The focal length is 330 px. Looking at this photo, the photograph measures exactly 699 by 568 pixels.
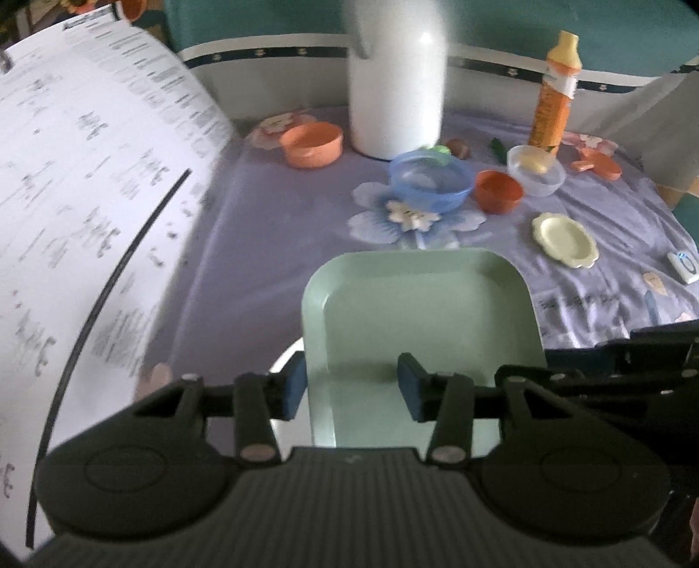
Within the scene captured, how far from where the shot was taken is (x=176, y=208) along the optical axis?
397mm

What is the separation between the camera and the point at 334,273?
18.4cm

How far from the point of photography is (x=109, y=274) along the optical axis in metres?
0.29

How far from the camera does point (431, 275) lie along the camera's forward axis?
7.60 inches

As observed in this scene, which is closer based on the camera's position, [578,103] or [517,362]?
[517,362]

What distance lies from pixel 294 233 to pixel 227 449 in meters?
0.24

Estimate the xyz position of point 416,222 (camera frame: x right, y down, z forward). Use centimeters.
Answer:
(7.6, -6.7, 37.4)

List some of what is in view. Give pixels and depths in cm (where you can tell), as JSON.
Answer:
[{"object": "blue bowl", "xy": [430, 184], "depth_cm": 42.3}, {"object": "clear bowl", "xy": [536, 176]}, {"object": "large printed sheet", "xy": [88, 197], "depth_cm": 28.3}, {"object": "purple floral cloth", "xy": [271, 245], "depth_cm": 36.3}, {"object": "orange bowl", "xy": [498, 191], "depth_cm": 38.7}, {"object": "pale green square plate", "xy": [420, 306], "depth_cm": 18.3}]

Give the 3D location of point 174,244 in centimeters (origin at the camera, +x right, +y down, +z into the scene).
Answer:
(-23.2, -4.4, 37.6)

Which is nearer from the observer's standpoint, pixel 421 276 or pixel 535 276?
pixel 421 276

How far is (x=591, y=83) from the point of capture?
1.223 ft

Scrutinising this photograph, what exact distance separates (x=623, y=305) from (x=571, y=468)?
1.178 feet

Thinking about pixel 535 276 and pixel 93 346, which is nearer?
pixel 93 346

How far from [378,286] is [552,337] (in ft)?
0.65

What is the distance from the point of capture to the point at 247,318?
0.30 metres

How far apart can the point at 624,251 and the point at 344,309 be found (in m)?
0.41

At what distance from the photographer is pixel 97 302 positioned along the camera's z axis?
0.872 ft

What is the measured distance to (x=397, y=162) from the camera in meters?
0.38
